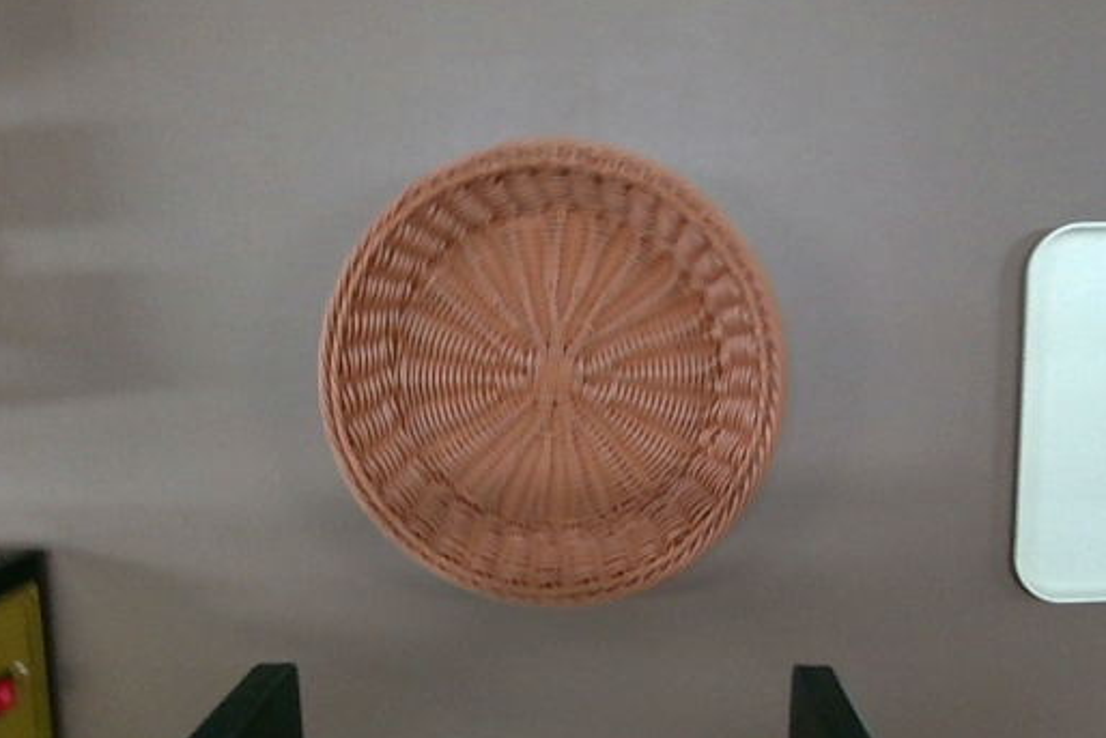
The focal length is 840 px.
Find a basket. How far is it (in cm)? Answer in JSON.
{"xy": [551, 369], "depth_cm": 56.4}
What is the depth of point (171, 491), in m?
0.59
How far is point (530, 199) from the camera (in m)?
0.54
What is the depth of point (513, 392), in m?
0.57
